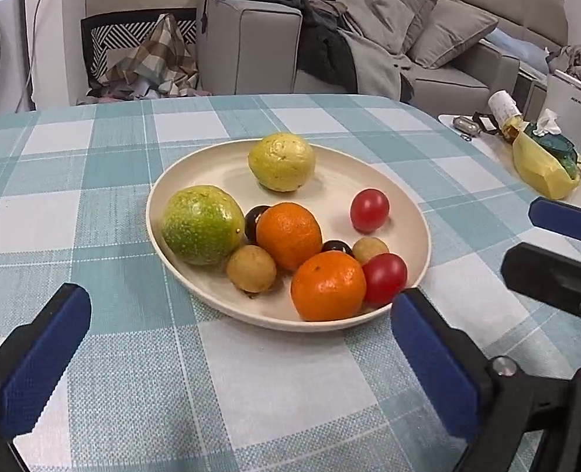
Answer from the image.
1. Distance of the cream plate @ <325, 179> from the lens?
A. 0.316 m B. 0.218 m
A
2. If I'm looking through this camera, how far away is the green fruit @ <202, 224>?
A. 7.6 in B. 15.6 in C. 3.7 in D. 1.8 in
A
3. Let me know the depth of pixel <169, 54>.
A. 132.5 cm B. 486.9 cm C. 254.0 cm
A
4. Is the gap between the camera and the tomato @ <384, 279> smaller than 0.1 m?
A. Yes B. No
B
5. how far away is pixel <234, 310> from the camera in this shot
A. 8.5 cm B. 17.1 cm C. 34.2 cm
B
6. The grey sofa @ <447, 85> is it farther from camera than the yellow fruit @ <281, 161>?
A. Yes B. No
A
